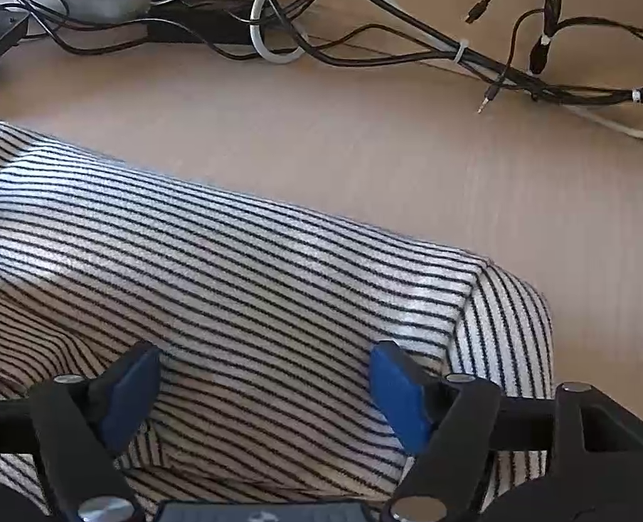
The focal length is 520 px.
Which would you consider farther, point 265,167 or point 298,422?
point 265,167

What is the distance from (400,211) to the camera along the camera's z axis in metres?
0.29

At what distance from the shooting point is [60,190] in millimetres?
191

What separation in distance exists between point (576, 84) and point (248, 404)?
0.39 metres

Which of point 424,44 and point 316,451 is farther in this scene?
point 424,44

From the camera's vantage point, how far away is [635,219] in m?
0.31

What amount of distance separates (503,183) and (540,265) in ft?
0.25

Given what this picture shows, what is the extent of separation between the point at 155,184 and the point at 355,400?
10.9 centimetres

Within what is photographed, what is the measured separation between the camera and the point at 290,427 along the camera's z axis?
155 mm

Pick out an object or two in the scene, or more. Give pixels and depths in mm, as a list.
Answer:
- striped garment (229,260): 176 mm

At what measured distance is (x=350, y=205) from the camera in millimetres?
288

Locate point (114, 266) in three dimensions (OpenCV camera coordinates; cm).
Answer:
(-7.0, 0.2, 17.1)

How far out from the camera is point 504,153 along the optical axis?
35.0 centimetres

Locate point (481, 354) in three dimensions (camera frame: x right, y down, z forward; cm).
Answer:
(4.6, 2.7, 14.5)

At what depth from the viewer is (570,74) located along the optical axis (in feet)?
1.28

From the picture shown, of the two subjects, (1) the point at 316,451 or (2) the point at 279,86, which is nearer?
(1) the point at 316,451

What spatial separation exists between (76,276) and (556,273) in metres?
0.23

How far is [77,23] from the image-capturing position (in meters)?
0.46
